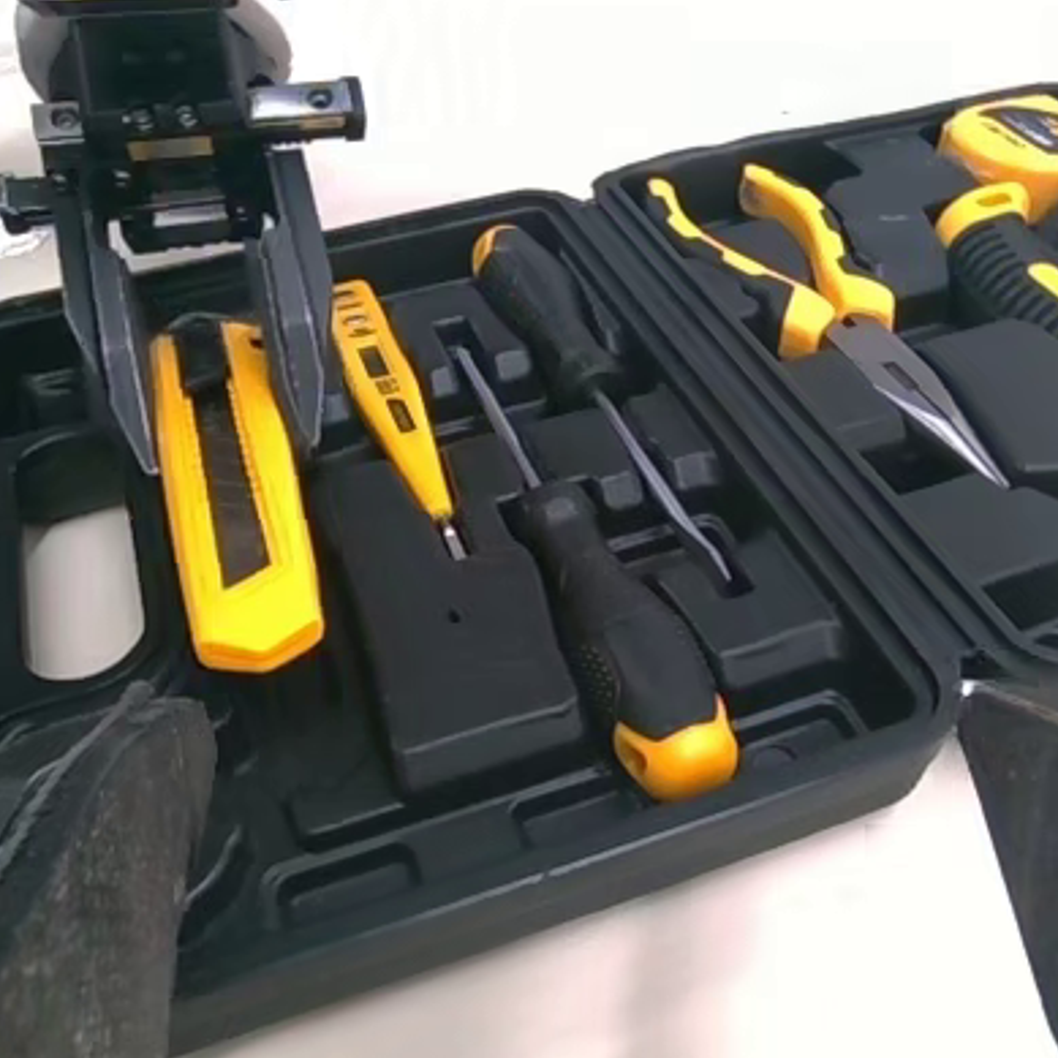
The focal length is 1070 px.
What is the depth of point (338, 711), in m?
0.227
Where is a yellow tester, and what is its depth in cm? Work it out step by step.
Location: (235, 509)
Edges: (168, 508), (296, 482)
Size in the image = √((296 − 168)² + (508 − 482)²) = 131 px
Actual size ≈ 2.7 cm
Depth = focal length × actual size ÷ size in the image = 1070 × 2.7 ÷ 131 = 22.1 cm
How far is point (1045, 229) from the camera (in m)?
0.327
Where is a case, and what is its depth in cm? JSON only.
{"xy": [422, 803], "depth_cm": 21.1}
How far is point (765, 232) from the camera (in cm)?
33.4
